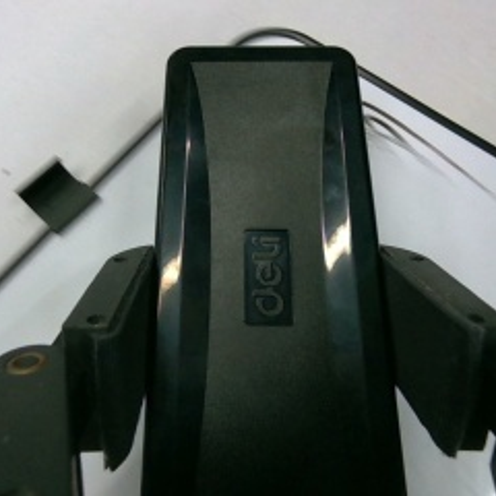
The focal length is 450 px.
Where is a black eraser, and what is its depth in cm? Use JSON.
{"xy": [265, 280], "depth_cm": 8.4}
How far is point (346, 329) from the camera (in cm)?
8.1
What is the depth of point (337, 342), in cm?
8.0
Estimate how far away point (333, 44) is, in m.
0.161
